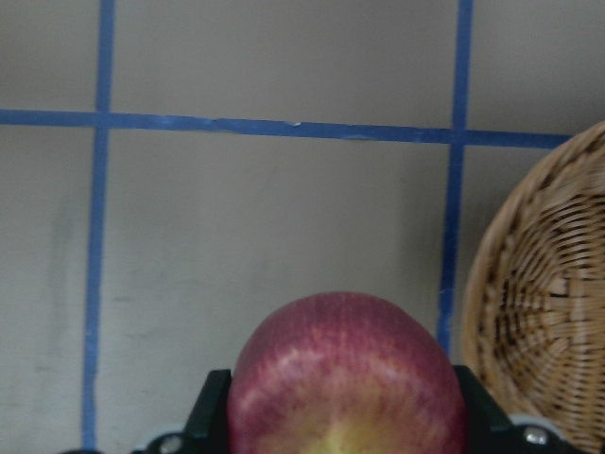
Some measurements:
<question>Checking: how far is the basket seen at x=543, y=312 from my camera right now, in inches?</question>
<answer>It's roughly 11.2 in from the lens.</answer>
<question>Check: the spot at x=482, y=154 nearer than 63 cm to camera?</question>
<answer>yes</answer>
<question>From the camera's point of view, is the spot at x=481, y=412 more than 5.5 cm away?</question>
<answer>yes</answer>
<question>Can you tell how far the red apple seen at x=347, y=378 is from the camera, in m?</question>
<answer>Estimated at 0.125 m.</answer>
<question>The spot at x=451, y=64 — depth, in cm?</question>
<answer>It's roughly 29.1 cm from the lens.</answer>
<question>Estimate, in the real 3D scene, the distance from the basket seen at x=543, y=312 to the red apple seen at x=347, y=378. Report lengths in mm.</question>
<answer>213 mm</answer>
